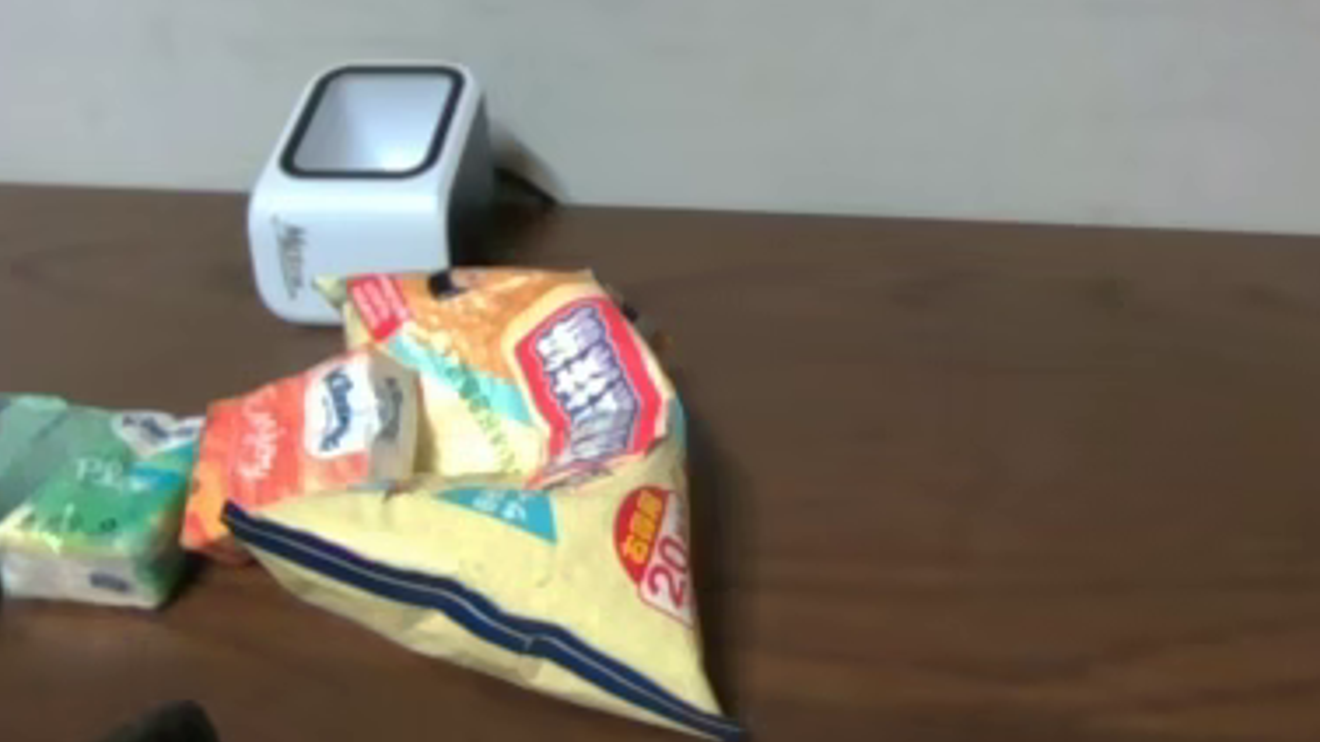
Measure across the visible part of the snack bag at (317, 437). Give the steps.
Real span: about 7.7 cm
Opposite edges: (191, 500), (414, 389)
Apparent span = sqrt((414 - 191)^2 + (500 - 389)^2) = 249 px
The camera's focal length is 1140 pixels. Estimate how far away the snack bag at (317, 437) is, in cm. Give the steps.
Distance from the camera = focal length * real span / apparent span = 1140 * 7.7 / 249 = 35.3 cm
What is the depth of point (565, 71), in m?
0.588
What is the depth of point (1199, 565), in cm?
36.9
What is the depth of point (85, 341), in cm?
49.8
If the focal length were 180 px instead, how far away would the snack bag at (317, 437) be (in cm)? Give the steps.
Distance from the camera = focal length * real span / apparent span = 180 * 7.7 / 249 = 5.6 cm
